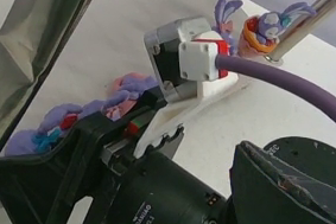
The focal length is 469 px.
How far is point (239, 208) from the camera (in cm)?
14.0
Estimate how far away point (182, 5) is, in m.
0.59
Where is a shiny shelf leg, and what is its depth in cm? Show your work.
Location: (56, 7)
Endpoints: (10, 9), (69, 37)
Size in the image = √((69 − 10)² + (37 − 9)²) = 65 px
Actual size ≈ 2.5 cm
Distance = focal length × actual size / size in the image = 469 × 2.5 / 65 = 18.0 cm
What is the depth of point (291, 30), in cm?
58.7
